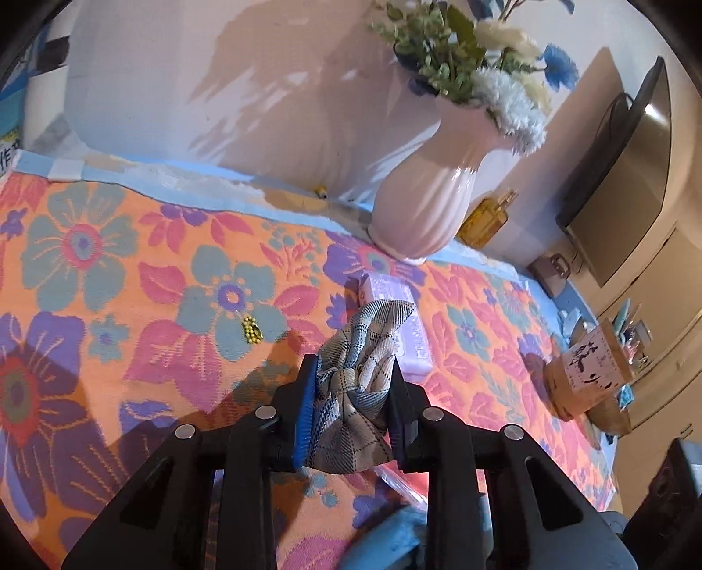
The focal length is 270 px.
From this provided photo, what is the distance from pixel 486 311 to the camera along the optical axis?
0.982 ft

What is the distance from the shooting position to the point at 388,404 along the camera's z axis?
0.304 feet

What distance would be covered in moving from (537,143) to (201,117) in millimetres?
329

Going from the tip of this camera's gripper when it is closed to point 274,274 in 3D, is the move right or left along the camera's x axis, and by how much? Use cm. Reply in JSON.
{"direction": "left", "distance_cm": 5.0}

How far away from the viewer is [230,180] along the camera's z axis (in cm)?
22.9

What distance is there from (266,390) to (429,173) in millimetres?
214

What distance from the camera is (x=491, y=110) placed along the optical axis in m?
0.15

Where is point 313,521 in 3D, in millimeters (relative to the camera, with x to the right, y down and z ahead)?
(-16, 105, 90)

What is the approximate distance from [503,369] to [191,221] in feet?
1.04

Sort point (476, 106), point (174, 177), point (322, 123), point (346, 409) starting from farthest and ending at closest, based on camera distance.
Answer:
point (322, 123), point (174, 177), point (476, 106), point (346, 409)

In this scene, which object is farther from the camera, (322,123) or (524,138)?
(322,123)

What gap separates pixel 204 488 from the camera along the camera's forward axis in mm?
53

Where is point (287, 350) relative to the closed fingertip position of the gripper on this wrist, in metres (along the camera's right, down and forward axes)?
(-0.034, -0.002, 0.017)

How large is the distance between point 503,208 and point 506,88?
29.0 centimetres

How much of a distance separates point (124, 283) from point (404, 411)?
156mm

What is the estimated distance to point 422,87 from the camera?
0.21 metres

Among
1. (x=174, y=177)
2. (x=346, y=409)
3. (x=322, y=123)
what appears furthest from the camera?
(x=322, y=123)

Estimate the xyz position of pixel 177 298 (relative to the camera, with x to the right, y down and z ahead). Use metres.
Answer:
(-0.096, 0.003, 0.130)

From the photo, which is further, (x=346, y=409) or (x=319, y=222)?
(x=319, y=222)

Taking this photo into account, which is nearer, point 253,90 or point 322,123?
point 253,90

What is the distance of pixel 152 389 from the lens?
9.5 centimetres

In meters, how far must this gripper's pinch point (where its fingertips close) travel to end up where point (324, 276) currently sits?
0.09

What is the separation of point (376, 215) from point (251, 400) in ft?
0.70

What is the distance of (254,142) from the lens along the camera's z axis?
0.803ft

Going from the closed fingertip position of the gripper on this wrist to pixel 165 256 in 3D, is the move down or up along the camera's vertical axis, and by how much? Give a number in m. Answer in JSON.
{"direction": "up", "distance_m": 0.058}

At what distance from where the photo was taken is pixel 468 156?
0.682 ft

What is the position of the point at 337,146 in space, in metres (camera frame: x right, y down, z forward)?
(-0.012, -0.168, 0.278)
